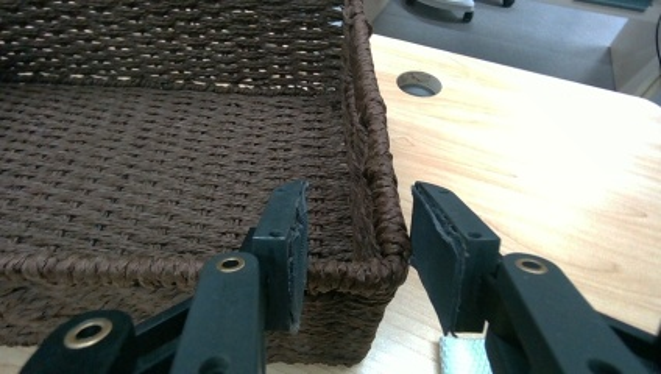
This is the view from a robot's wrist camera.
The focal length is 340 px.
point x=535, y=38 distance to camera: 1.63 m
point x=259, y=123 depth value: 0.30 m
direct distance point x=220, y=348–point x=649, y=276: 0.30 m
range to point x=599, y=106: 0.36 m
